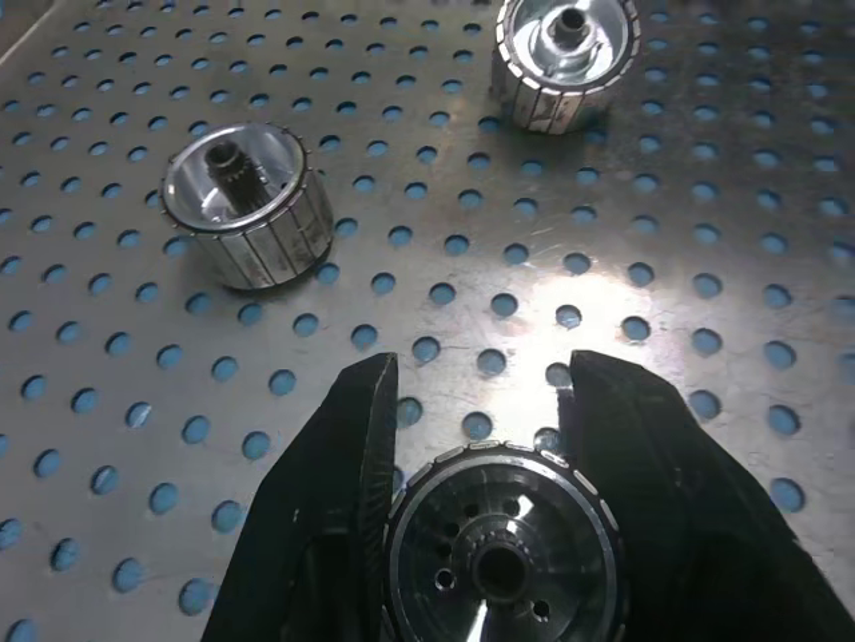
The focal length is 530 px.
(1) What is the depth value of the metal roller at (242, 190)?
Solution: Approx. 11.7 cm
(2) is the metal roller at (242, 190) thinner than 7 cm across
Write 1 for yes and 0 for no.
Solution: 1
